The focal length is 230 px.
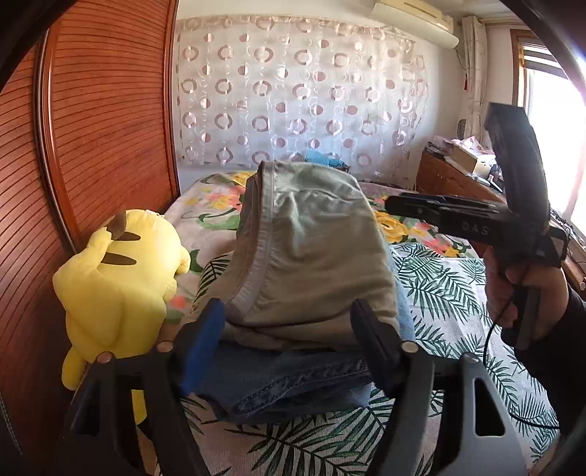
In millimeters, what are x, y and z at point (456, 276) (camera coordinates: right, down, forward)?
(304, 54, 322)

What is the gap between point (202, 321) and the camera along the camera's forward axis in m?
0.09

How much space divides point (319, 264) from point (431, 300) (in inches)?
8.74

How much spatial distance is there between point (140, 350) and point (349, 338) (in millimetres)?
388

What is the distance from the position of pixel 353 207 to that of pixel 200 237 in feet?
1.84

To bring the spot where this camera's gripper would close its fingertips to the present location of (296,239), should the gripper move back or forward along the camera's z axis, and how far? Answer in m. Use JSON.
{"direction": "forward", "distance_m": 0.069}

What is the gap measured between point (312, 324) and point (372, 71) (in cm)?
206.1

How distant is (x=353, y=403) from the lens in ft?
0.47

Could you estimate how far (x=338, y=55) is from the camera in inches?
51.56

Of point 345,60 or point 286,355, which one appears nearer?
point 286,355

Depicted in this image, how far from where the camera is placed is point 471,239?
0.14m

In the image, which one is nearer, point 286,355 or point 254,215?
point 286,355

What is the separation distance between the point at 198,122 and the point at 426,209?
196.9 cm

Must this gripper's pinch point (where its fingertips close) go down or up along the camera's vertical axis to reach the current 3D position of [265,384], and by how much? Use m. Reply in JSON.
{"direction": "down", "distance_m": 0.046}

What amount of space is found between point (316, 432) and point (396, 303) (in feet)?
0.44

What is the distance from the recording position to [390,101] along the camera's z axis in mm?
1501

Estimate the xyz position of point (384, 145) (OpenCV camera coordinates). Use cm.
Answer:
(86.0, -89.8, 174.2)

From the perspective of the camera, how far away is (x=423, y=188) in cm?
185.9

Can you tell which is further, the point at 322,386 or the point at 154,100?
the point at 154,100

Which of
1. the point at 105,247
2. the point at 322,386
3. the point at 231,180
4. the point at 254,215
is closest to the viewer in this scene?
the point at 322,386

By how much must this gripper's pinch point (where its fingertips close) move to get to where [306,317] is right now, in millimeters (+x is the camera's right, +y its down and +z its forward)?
(13, 12, 14)

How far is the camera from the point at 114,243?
1.217 feet

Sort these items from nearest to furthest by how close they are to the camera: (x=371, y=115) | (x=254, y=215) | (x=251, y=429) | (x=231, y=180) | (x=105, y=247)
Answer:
(x=251, y=429) → (x=254, y=215) → (x=105, y=247) → (x=231, y=180) → (x=371, y=115)

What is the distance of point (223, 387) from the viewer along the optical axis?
11.1 cm

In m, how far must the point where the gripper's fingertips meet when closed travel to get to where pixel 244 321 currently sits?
0.03

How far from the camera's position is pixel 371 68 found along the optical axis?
1.35 meters

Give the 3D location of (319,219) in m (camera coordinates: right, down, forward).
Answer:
(0.031, -0.027, 0.217)
